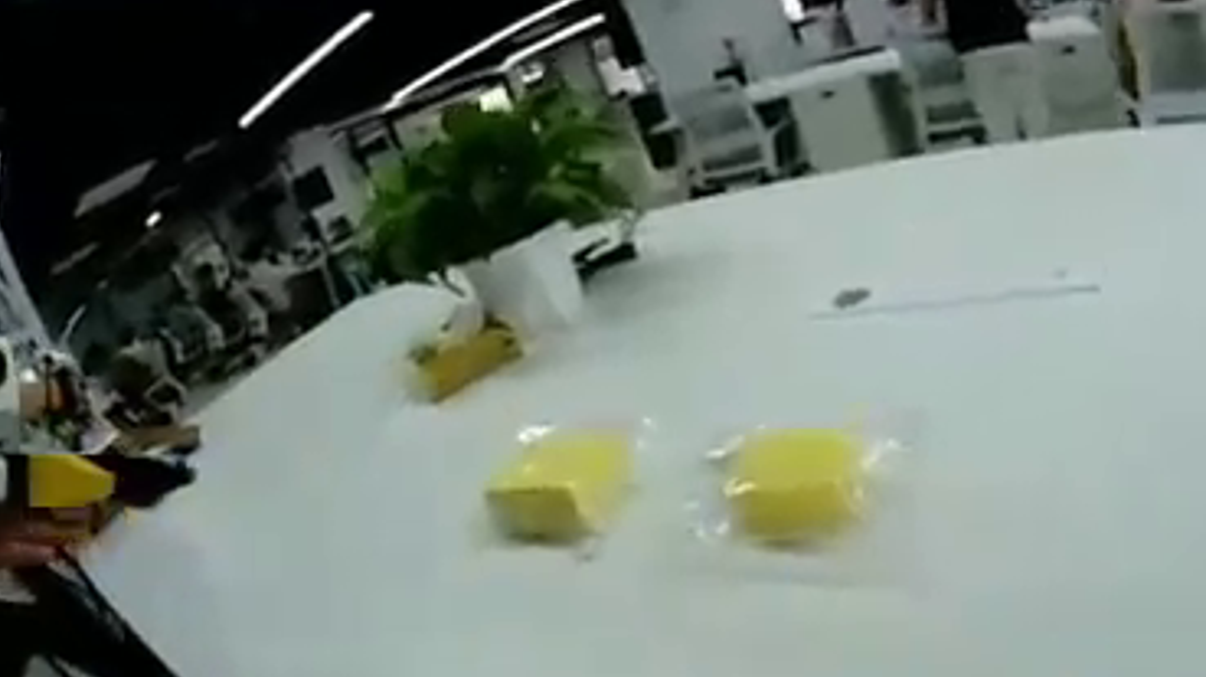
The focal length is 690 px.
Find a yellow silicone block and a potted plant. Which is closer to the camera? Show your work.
Yellow silicone block: at (563, 492), depth ≈ 47.1 cm
Potted plant: at (482, 201), depth ≈ 75.0 cm
Compare the depths: 47.1 < 75.0
Closer to the camera: yellow silicone block
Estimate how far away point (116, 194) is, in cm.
460.5
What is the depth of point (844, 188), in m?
1.04
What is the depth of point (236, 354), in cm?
540.8
